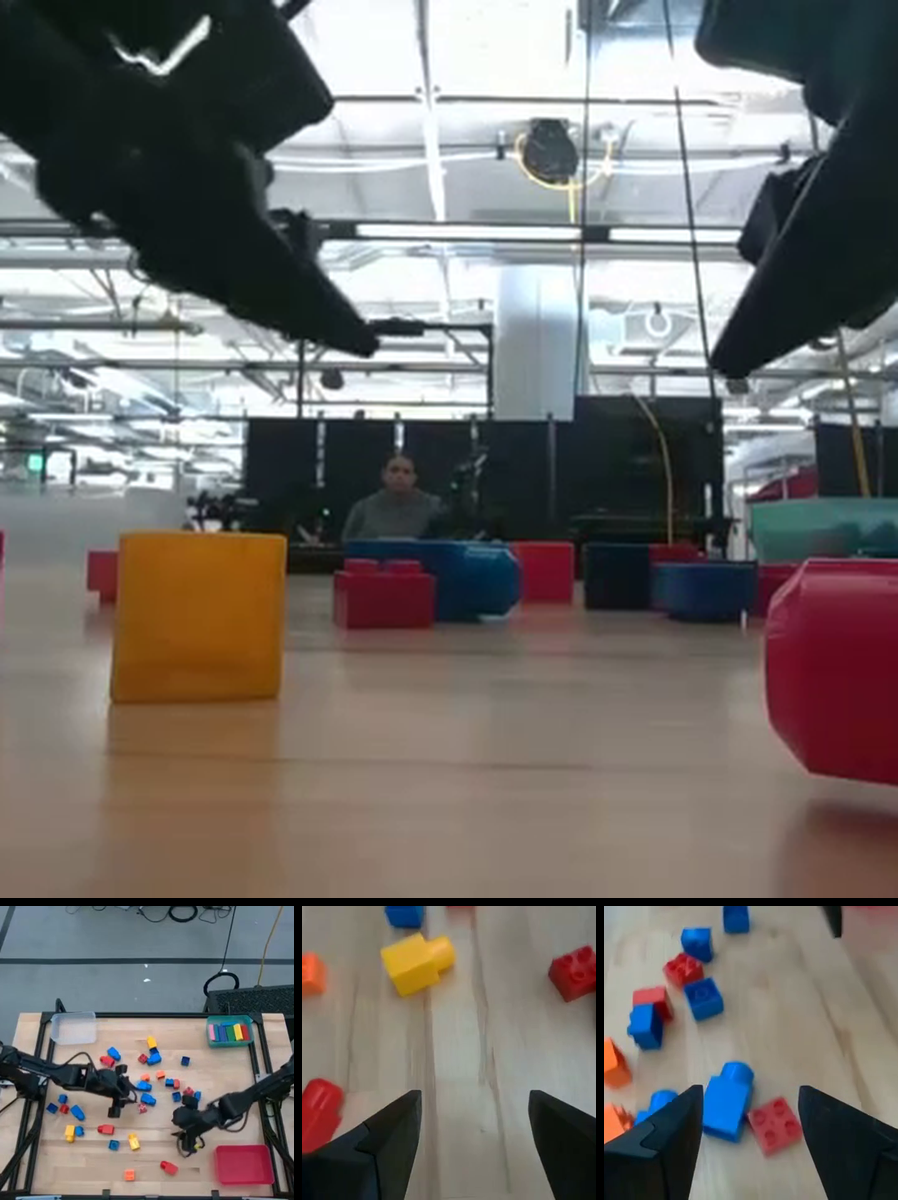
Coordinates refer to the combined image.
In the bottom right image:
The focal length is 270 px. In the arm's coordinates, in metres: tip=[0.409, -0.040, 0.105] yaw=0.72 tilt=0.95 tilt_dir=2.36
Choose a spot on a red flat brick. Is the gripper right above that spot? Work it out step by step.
Red flat brick: at (774, 1124)
Where the gripper would land: (752, 1161)
Offset right in the image ≈ 0.016 m
Offset up in the image ≈ 0.020 m
Image right, in the arm's axes = (cos(yaw), sin(yaw)) = (cos(0.72), sin(0.72)) = (0.752, 0.659)
Image up, in the arm's axes = (-sin(yaw), cos(yaw)) = (-0.659, 0.752)
Move = offset right · image right + offset up · image up = 0.016 · (0.752, 0.659) + 0.020 · (-0.659, 0.752) = (-0.001, 0.026) m
Goal = tip + move = (0.409, -0.040) + (-0.001, 0.026) = (0.408, -0.014) m
Distance to move = √((-0.001)² + 0.026²) = 0.026 m
Lined up (within 0.02 m)? 0.026 ≥ 0.02, so no
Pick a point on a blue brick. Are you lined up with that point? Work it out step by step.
Blue brick: at (728, 1100)
Where the gripper would land: (752, 1161)
Offset right in the image ≈ -0.015 m
Offset up in the image ≈ 0.034 m
Image right, in the arm's axes = (cos(yaw), sin(yaw)) = (cos(0.72), sin(0.72)) = (0.752, 0.659)
Image up, in the arm's axes = (-sin(yaw), cos(yaw)) = (-0.659, 0.752)
Move = offset right · image right + offset up · image up = -0.015 · (0.752, 0.659) + 0.034 · (-0.659, 0.752) = (-0.034, 0.016) m
Goal = tip + move = (0.409, -0.040) + (-0.034, 0.016) = (0.375, -0.024) m
Distance to move = √((-0.034)² + 0.016²) = 0.038 m
Lined up (within 0.02 m)? 0.038 ≥ 0.02, so no
